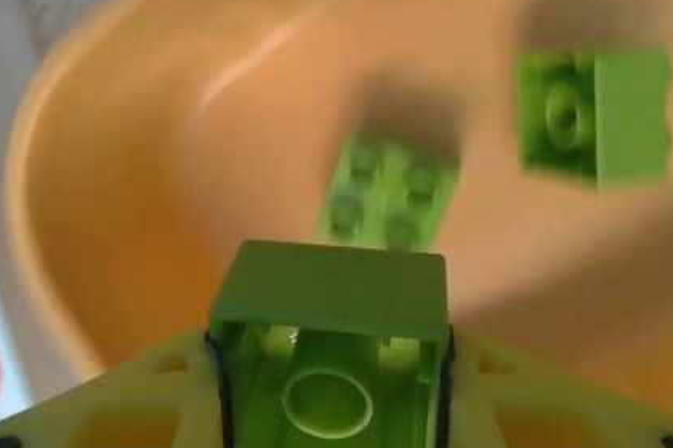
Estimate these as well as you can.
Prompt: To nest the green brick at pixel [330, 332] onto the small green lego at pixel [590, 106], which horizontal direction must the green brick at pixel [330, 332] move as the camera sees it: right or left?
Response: right

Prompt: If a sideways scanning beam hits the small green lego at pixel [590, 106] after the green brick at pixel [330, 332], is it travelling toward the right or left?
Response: right

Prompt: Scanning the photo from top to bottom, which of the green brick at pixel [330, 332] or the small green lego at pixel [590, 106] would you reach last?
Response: the green brick

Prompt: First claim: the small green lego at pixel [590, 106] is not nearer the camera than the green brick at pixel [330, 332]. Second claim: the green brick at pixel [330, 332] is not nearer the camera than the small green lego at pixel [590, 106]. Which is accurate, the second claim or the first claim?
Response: the first claim

